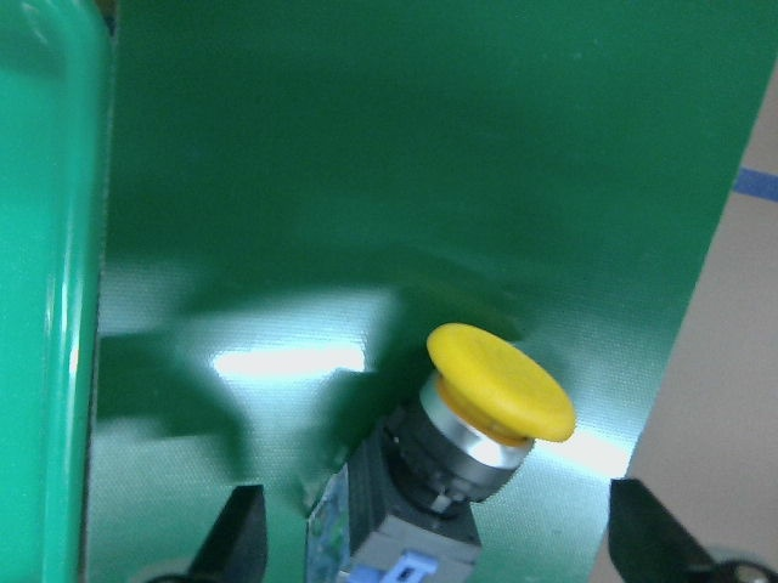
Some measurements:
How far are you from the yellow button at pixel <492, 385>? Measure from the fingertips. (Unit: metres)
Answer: 0.056 metres.
